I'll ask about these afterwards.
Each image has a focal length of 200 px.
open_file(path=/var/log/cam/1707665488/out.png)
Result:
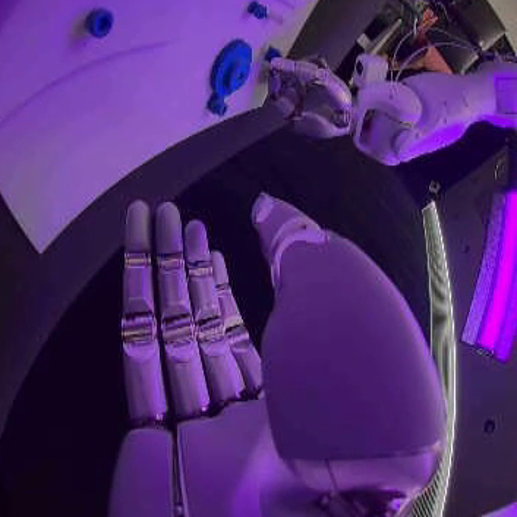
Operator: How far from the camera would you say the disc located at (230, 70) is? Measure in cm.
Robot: About 19.5 centimeters
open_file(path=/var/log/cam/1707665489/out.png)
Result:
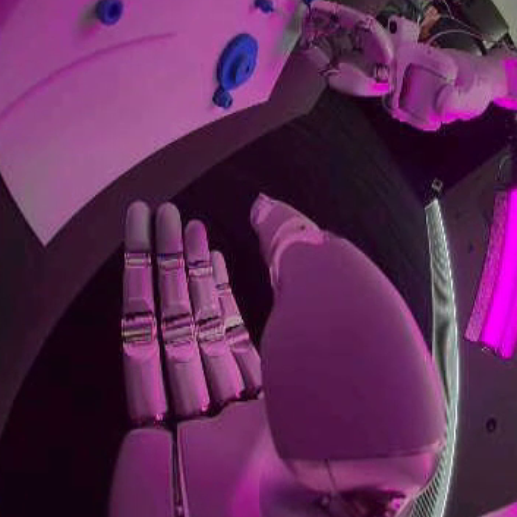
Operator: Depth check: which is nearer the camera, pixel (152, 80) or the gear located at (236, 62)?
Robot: Pixel (152, 80)
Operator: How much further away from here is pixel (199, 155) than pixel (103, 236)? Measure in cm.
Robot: About 10.7 centimeters
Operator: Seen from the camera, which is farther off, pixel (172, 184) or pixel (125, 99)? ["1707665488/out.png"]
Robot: Pixel (172, 184)
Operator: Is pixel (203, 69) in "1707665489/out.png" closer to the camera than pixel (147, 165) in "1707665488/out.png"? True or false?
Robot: True
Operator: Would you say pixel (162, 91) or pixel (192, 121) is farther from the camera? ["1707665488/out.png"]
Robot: Pixel (192, 121)
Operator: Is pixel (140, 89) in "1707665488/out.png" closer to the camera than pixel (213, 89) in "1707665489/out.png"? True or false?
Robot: True
